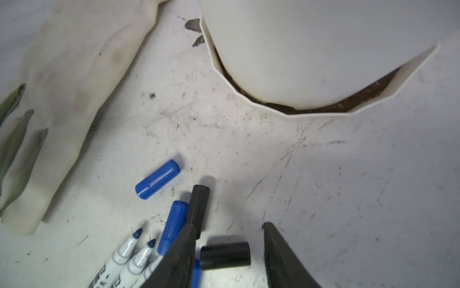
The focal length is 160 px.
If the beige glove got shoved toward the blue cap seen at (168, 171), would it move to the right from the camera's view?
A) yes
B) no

A

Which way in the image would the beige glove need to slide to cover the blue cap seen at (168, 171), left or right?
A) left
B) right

B

